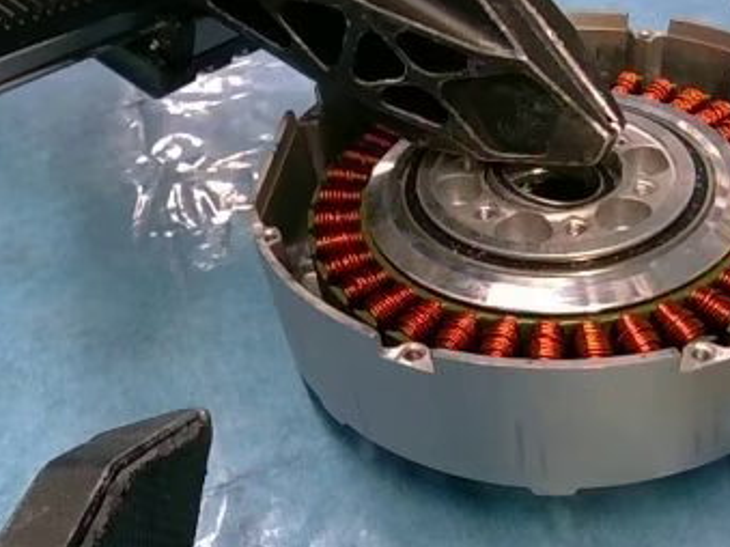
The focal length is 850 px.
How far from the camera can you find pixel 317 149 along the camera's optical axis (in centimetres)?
14.7

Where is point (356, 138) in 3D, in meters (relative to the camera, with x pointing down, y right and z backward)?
(-0.023, -0.001, -0.149)

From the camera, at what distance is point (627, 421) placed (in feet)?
0.334

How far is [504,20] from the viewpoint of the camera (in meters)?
0.119

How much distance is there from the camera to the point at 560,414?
102 mm

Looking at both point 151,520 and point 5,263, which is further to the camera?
point 5,263

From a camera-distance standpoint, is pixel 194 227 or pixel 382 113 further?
pixel 194 227

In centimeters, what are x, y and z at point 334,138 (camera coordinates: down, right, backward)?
(-2.3, -0.5, -14.8)

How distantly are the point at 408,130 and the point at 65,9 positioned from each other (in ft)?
0.173

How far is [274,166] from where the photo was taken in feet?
0.453

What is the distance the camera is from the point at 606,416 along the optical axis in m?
0.101

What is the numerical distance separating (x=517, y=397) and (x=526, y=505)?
0.099 ft

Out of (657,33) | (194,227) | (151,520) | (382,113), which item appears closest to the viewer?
(151,520)

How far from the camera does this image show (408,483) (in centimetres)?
13.0

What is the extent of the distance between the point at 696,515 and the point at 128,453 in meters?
0.082

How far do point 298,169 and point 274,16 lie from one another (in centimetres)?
2.4

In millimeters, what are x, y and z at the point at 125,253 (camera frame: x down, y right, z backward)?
(-4, -51, -186)

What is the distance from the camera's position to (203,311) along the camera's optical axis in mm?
168

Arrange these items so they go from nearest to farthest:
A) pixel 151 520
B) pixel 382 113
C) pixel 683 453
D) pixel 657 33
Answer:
pixel 151 520
pixel 683 453
pixel 382 113
pixel 657 33

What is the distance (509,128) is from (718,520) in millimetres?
64

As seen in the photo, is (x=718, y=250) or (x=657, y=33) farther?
(x=657, y=33)

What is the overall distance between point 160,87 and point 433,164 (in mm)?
51

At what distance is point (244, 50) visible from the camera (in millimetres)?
157
